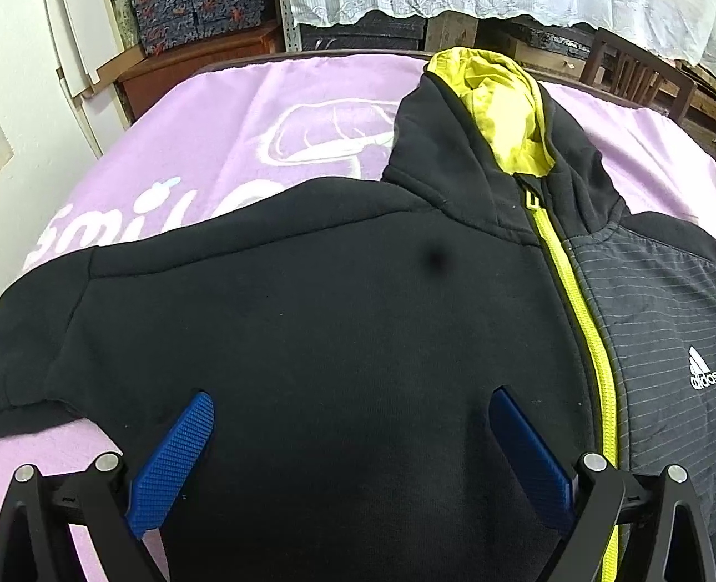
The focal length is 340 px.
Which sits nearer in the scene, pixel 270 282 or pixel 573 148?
pixel 270 282

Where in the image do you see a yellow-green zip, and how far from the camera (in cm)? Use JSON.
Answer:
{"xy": [595, 337], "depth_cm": 13.0}

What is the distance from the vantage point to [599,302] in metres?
0.14

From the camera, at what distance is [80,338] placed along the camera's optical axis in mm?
125

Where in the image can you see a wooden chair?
(638, 77)

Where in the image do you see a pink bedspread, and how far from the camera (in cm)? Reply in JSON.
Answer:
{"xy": [217, 138], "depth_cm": 26.3}

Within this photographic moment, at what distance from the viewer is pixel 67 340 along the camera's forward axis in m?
0.12

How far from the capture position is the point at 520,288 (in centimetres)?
15.0

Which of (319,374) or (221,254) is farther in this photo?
(221,254)

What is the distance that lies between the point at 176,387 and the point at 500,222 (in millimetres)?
179

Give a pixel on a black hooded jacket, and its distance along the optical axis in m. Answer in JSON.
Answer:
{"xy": [327, 316], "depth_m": 0.143}

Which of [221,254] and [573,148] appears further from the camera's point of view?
[573,148]

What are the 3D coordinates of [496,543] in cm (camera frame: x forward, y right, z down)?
(8.8, 4.9, 8.8)

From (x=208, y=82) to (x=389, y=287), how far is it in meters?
0.40

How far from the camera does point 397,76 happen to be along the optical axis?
1.081ft

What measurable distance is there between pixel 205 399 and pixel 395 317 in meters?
0.08

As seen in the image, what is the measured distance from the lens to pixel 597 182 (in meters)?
0.19

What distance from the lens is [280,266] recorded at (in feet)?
0.52

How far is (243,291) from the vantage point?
5.93 inches

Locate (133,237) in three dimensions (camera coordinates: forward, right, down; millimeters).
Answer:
(192, -150, -36)

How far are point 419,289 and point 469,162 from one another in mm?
99
